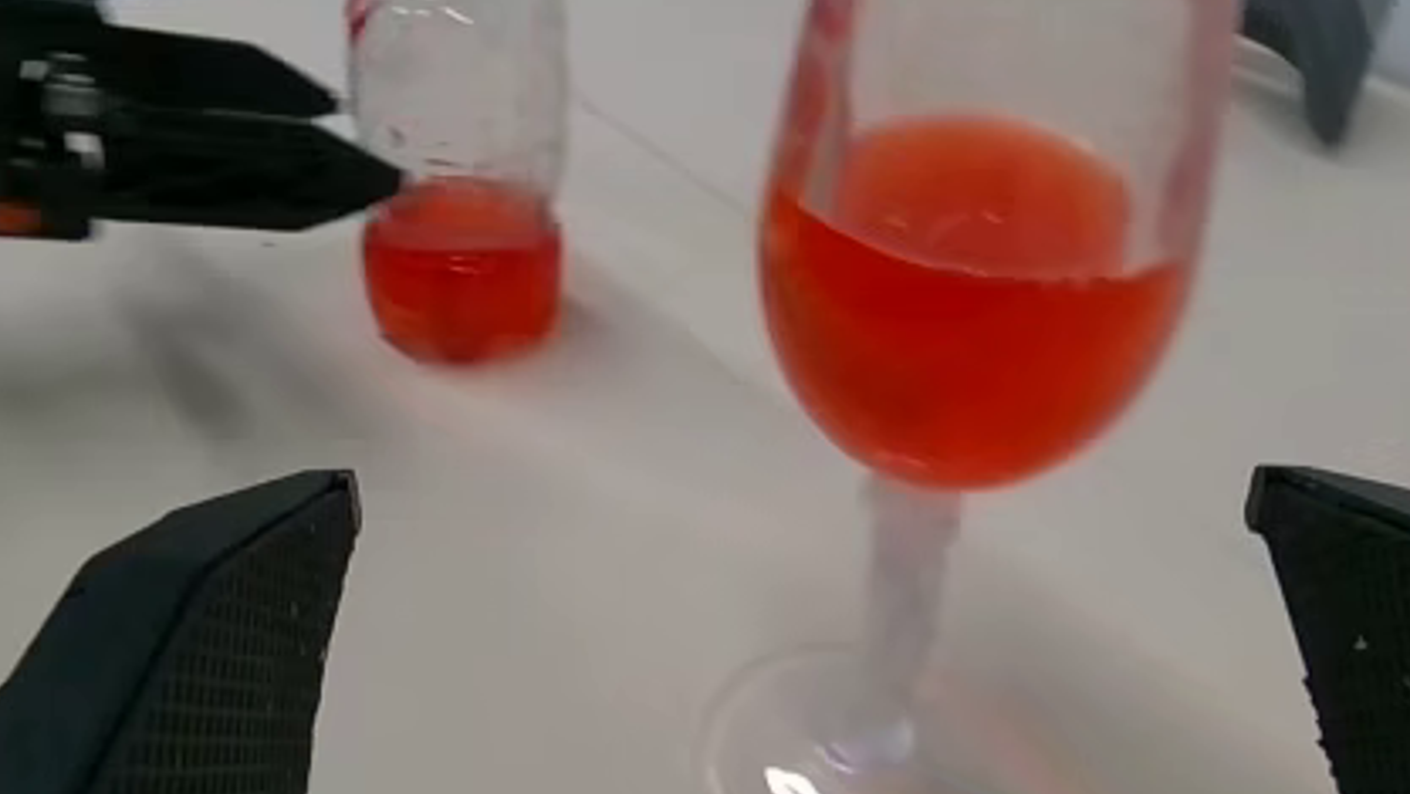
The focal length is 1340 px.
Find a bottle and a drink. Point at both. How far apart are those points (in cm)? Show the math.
Bottle: at (461, 55), depth ≈ 34.2 cm
Drink: at (965, 319), depth ≈ 18.3 cm
Difference across the image ≈ 12.1 cm
Depth difference = 34.2 − 18.3 = 15.9 cm
Straight-line distance = √(difference across the image² + depth difference²) = √(12.1² + 15.9²) = 20.0 cm
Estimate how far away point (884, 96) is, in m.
0.178
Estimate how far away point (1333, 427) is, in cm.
39.1
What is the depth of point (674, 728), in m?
0.283
